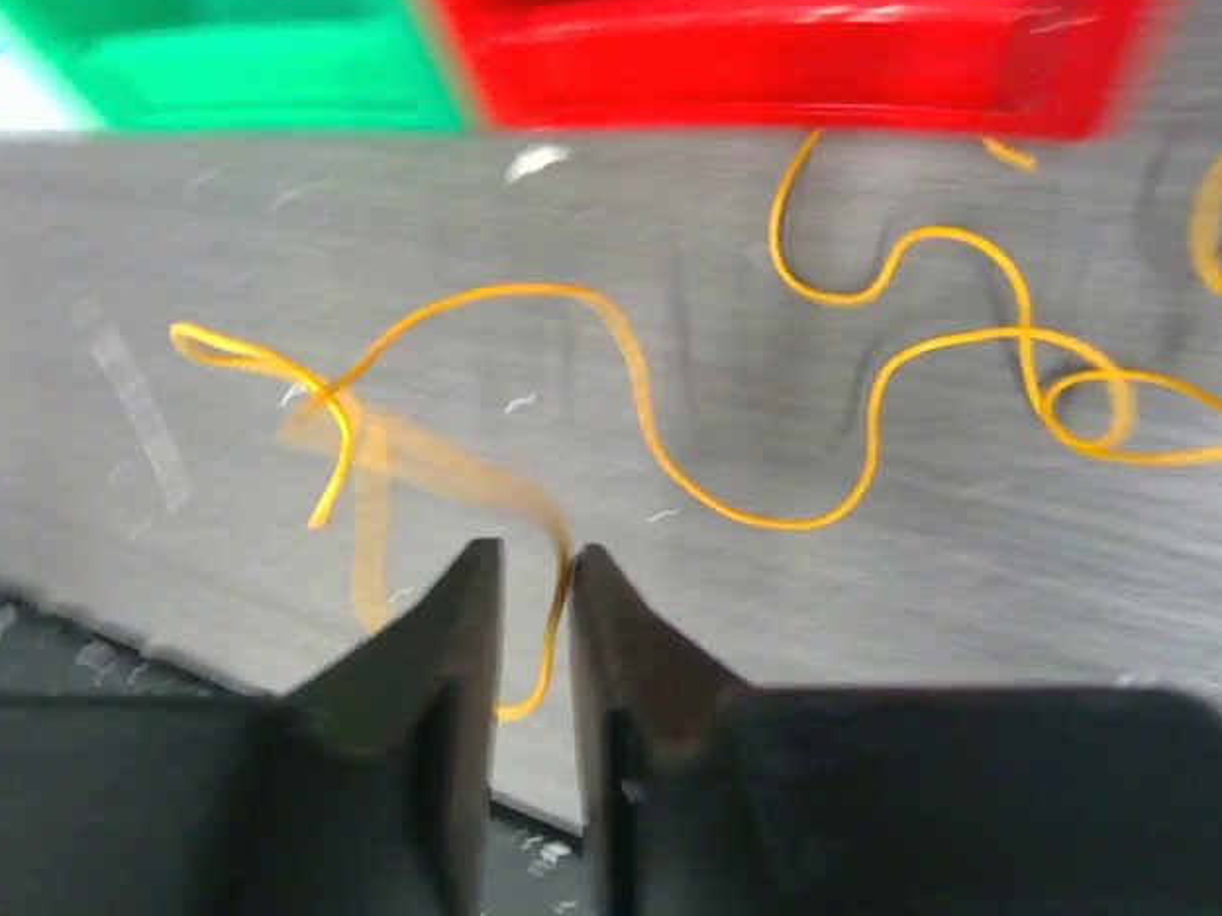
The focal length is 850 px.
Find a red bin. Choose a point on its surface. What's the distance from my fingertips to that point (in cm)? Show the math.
Where the fingertips would meet: at (531, 559), depth ≈ 14.9 cm
Red bin: at (609, 51), depth ≈ 15.9 cm
Forward = object depth − fingertip depth = 15.9 − 14.9 = 1.0 cm
Right of the fingertips ≈ 1.4 cm
Down from the fingertips ≈ -9.4 cm
Total distance = √(forward² + right² + down²) = √(1.0² + 1.4² + (-9.4)²) = 9.6 cm
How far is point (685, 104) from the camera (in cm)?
16.3
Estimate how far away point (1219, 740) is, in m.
0.033
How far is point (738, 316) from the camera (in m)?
0.203
